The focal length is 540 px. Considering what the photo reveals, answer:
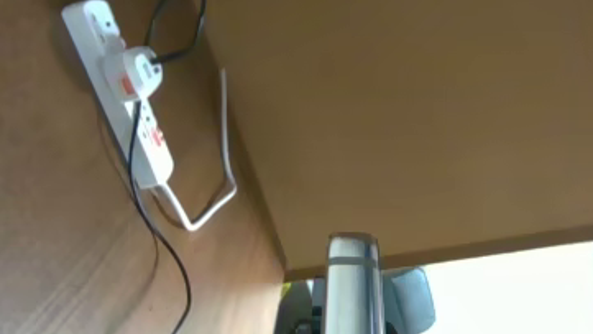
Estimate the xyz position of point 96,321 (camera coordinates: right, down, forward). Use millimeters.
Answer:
(-176, 137, 495)

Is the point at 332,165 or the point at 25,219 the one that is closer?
the point at 25,219

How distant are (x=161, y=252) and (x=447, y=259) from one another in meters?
0.643

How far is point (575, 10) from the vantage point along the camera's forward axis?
0.844 m

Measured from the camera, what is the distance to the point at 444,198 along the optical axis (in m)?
1.026

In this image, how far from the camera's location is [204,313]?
0.712 metres

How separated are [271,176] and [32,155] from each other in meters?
0.638

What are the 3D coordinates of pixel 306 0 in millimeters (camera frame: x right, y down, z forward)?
(18, -286, 918)

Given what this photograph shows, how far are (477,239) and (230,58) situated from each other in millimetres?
596

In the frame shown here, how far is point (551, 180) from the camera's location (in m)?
0.969

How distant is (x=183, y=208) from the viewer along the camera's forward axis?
0.715 m

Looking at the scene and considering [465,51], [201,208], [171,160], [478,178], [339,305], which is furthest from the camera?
[478,178]

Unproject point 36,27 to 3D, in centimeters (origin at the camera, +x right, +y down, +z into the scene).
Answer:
(-23.4, -12.7, 50.7)

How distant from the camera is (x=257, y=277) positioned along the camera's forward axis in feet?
3.101

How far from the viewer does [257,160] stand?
41.97 inches

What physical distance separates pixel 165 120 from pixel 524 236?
2.376ft

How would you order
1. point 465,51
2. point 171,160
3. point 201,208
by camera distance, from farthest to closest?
point 465,51 → point 201,208 → point 171,160

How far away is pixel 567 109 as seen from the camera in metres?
0.910

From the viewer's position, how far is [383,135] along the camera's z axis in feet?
3.265

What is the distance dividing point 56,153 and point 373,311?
1.550 feet

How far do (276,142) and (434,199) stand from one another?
328 mm

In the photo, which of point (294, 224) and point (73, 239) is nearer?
point (73, 239)
